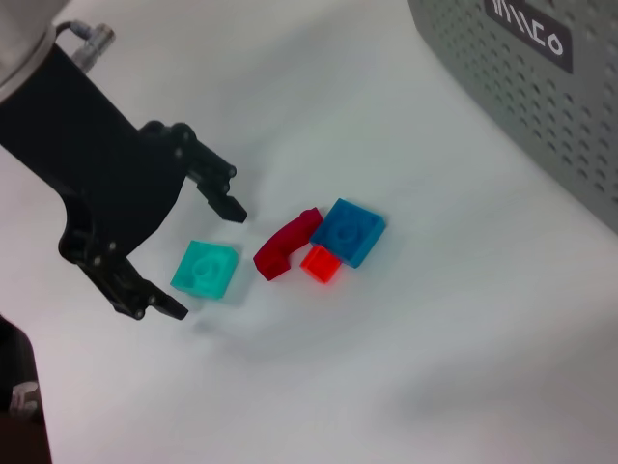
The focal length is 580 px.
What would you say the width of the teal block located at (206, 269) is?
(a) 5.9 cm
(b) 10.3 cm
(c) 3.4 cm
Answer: c
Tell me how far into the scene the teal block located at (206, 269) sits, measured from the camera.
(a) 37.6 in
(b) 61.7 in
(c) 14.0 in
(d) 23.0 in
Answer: c
